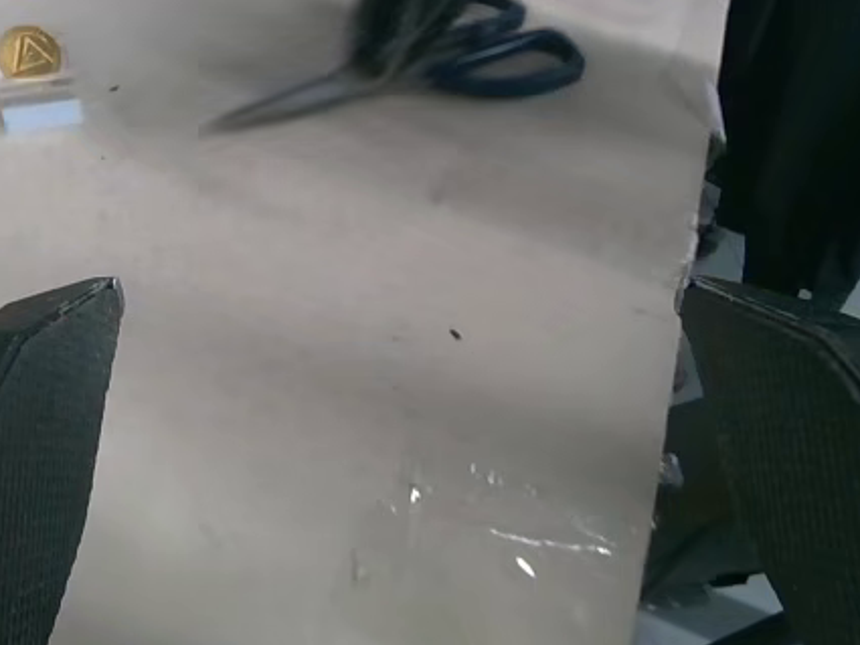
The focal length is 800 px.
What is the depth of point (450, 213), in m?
0.290
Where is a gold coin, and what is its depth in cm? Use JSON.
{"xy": [29, 53], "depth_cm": 29.6}
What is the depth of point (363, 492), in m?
0.212
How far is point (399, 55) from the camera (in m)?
0.319
